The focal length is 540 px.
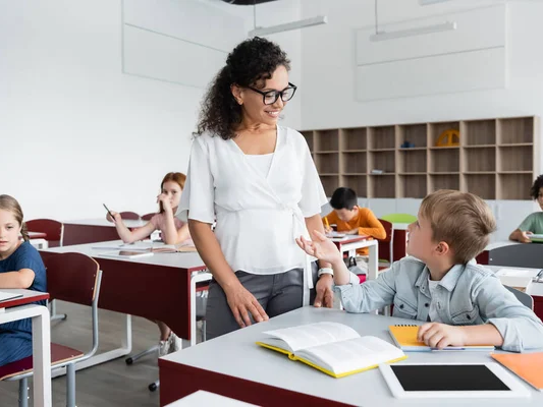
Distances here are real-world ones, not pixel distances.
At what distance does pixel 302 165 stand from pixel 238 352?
663 millimetres

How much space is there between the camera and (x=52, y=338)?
12.6ft

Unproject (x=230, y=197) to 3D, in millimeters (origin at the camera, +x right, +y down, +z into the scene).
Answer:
(-112, -15, 1483)

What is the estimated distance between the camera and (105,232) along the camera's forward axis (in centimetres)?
491

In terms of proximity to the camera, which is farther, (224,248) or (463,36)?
(463,36)

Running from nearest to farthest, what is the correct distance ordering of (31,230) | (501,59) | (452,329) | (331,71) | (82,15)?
1. (452,329)
2. (31,230)
3. (82,15)
4. (501,59)
5. (331,71)

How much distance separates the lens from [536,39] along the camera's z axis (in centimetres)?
695

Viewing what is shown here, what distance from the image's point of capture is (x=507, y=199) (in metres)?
7.13

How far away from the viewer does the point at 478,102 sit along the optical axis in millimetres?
7380

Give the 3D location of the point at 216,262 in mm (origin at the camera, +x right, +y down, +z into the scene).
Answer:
(-149, 159, 1455)

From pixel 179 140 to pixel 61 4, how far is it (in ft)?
7.15

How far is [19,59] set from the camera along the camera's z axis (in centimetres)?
543

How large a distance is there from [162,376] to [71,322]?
3.52m

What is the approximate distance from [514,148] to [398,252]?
132 inches

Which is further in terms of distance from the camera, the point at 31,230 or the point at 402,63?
the point at 402,63

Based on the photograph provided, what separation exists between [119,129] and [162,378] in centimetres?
564

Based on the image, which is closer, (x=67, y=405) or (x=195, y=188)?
(x=195, y=188)

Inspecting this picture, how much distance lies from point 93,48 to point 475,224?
18.4ft

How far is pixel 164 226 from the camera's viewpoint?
3502mm

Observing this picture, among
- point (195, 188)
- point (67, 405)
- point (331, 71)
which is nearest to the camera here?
point (195, 188)

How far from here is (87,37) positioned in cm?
600

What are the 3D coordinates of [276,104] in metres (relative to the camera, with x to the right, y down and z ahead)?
(0.01, -0.27, 1.48)

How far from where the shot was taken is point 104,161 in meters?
6.24
